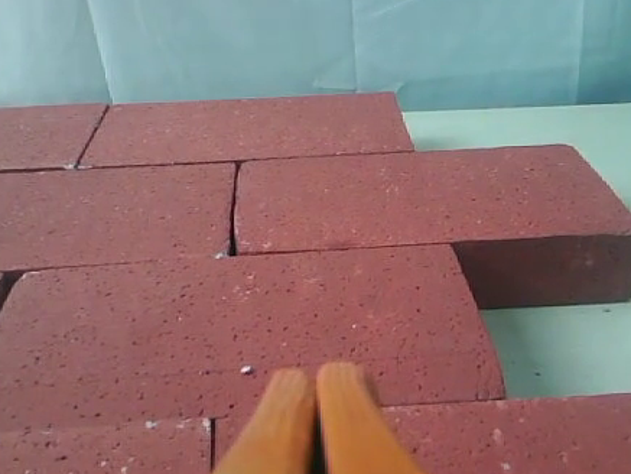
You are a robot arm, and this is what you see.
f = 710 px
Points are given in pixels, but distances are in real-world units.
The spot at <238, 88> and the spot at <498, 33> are 25.7 cm apart.
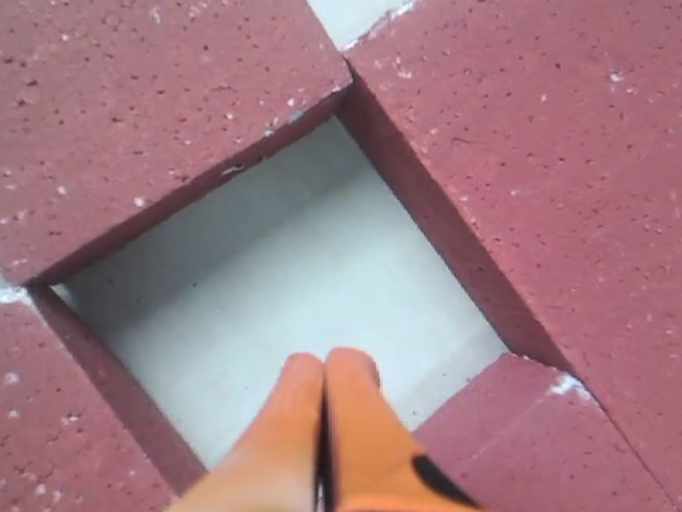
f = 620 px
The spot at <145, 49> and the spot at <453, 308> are 14.7 cm apart.
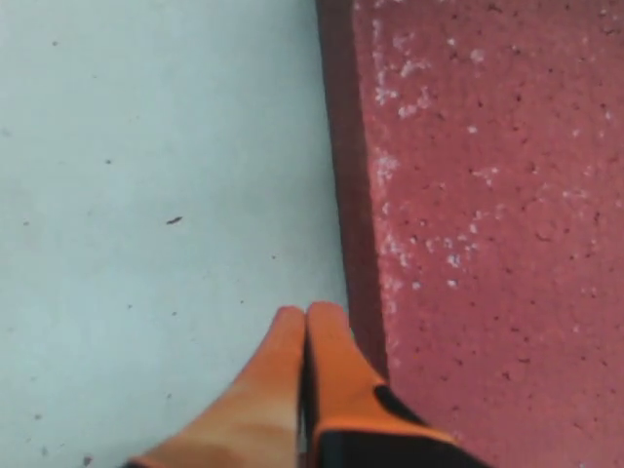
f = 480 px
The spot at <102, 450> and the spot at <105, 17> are 14.5 cm apart.
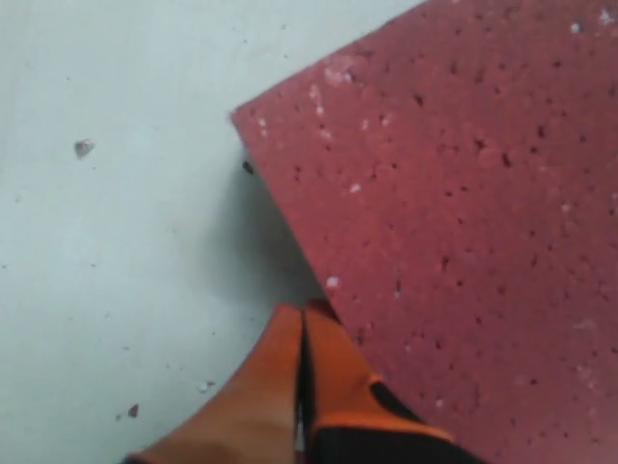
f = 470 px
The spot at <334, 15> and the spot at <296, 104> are 5.6 cm apart.
